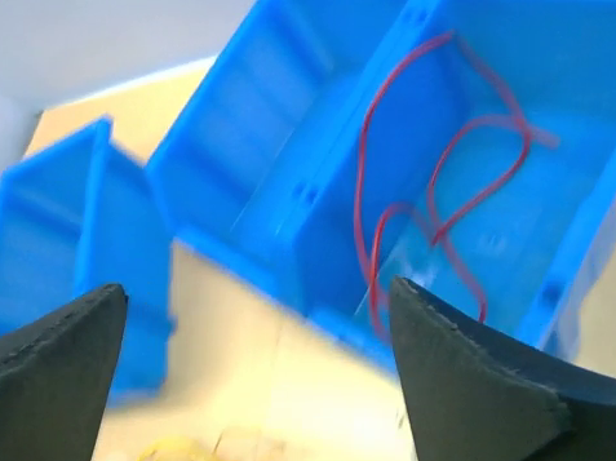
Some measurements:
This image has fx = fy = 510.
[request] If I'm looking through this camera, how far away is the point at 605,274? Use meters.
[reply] Around 0.317m
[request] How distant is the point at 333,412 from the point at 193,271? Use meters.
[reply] Around 0.191m
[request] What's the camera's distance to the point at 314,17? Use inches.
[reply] Around 16.9in
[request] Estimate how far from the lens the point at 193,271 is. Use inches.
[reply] Around 18.6in
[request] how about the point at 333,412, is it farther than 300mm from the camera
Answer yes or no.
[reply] Yes
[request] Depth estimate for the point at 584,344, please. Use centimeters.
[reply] Around 30.7cm
